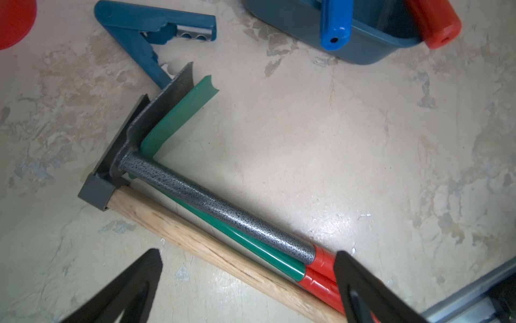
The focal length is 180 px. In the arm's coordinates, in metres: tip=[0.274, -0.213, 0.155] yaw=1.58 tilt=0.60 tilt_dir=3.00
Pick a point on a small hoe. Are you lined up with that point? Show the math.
Small hoe: pixel (217, 207)
Going straight down, the gripper lands at: (241, 219)
Offset right in the picture ≈ -0.026 m
Offset up in the picture ≈ 0.013 m
Picture right, in the arm's axes = (cos(yaw), sin(yaw)) = (cos(1.58), sin(1.58)) = (-0.009, 1.000)
Picture up, in the arm's axes = (-sin(yaw), cos(yaw)) = (-1.000, -0.009)
Move = offset right * picture right + offset up * picture up = -0.026 * (-0.009, 1.000) + 0.013 * (-1.000, -0.009) = (-0.013, -0.026) m
Goal = tip + move = (0.274, -0.213) + (-0.013, -0.026) = (0.261, -0.239) m
Length of the move = sqrt((-0.013)^2 + (-0.026)^2) = 0.029 m
Lined up (within 0.02 m)? 0.029 >= 0.02, so no
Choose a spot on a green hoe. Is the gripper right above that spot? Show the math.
Green hoe: pixel (178, 111)
Going straight down, the gripper lands at: (241, 219)
Offset right in the picture ≈ -0.067 m
Offset up in the picture ≈ 0.107 m
Picture right, in the arm's axes = (cos(yaw), sin(yaw)) = (cos(1.58), sin(1.58)) = (-0.009, 1.000)
Picture up, in the arm's axes = (-sin(yaw), cos(yaw)) = (-1.000, -0.009)
Move = offset right * picture right + offset up * picture up = -0.067 * (-0.009, 1.000) + 0.107 * (-1.000, -0.009) = (-0.106, -0.068) m
Goal = tip + move = (0.274, -0.213) + (-0.106, -0.068) = (0.168, -0.281) m
Length of the move = sqrt((-0.106)^2 + (-0.068)^2) = 0.126 m
Lined up (within 0.02 m)? 0.126 >= 0.02, so no
